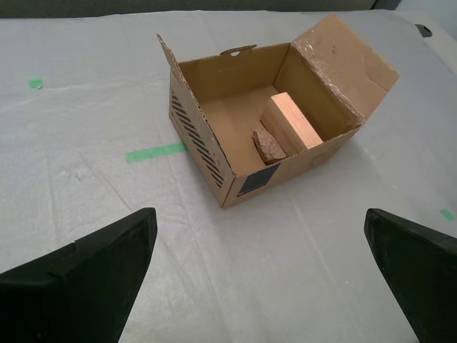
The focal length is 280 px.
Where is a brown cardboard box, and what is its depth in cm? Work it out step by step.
Location: (337, 80)
Edges: (177, 130), (361, 40)
Size in the image = sqrt((361 - 177)**2 + (130 - 40)**2) = 205 px
Physical size ~ 31.6 cm
Depth = focal length * physical size / size in the image = 280 * 31.6 / 205 = 43.2 cm
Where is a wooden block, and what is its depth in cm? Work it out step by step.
Location: (281, 118)
Edges: (274, 137), (303, 115)
Size in the image = sqrt((303 - 274)**2 + (137 - 115)**2) = 36 px
Physical size ~ 6.1 cm
Depth = focal length * physical size / size in the image = 280 * 6.1 / 36 = 47.4 cm
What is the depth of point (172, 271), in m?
0.36
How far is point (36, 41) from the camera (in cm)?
50.2
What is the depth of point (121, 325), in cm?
8.2
